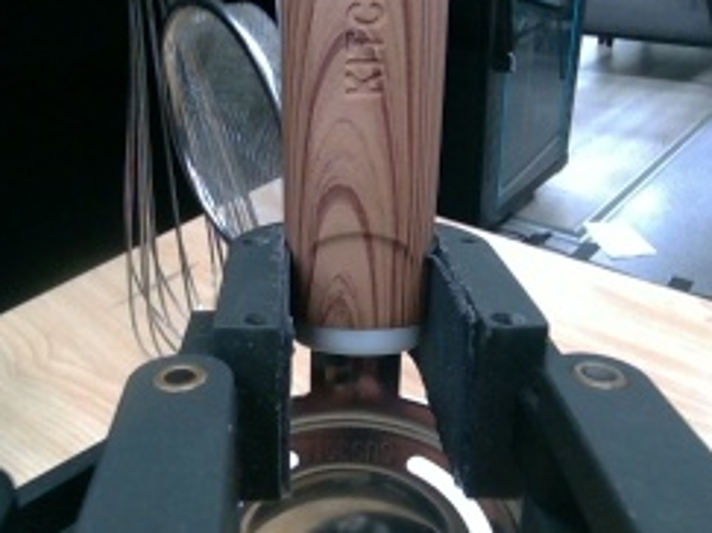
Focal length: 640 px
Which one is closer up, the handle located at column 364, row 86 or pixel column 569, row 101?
The handle located at column 364, row 86

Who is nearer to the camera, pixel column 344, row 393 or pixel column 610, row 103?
Pixel column 344, row 393

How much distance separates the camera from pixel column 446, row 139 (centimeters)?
161.7 cm

